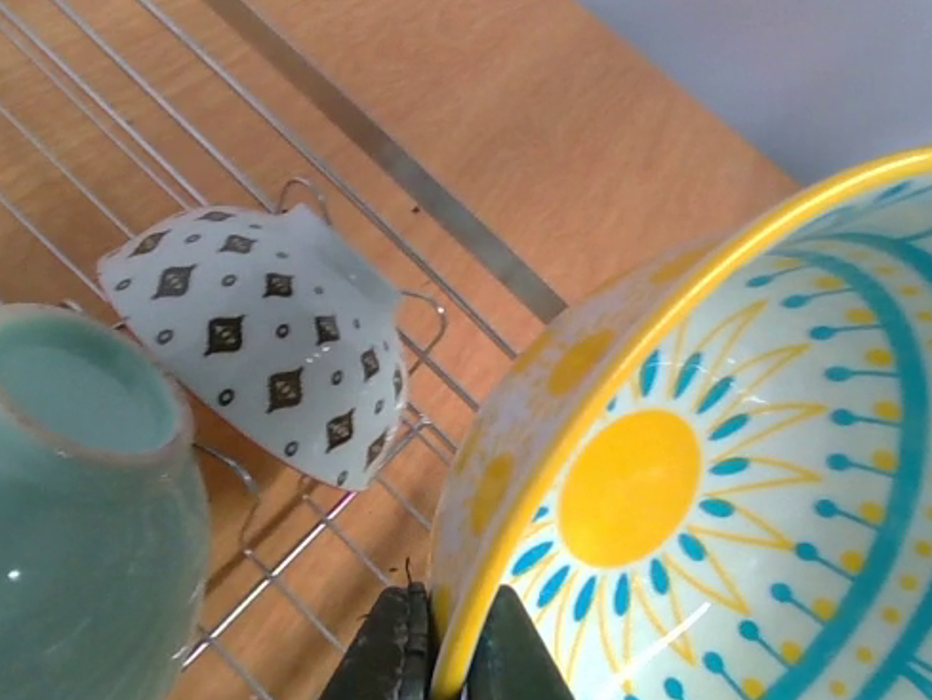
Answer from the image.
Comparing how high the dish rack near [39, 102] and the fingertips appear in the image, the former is higher.
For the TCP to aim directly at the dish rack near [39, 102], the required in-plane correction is 20.0 cm to the left and 3.0 cm up.
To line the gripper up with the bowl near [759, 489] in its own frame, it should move 6.7 cm to the right and 2.3 cm down.
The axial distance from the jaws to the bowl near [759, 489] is 6.4 cm.
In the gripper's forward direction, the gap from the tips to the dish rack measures 30.2 cm.
